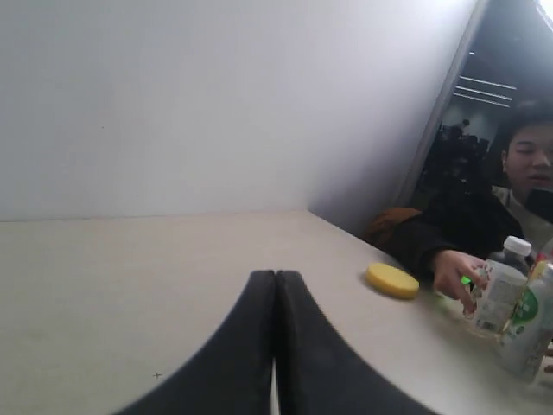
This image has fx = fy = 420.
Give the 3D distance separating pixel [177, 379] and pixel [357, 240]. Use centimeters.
About 103.6 cm apart.

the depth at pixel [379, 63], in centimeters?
Depth: 114.4 cm.

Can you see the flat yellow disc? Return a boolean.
True

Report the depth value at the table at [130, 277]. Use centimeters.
Around 60.4 cm.

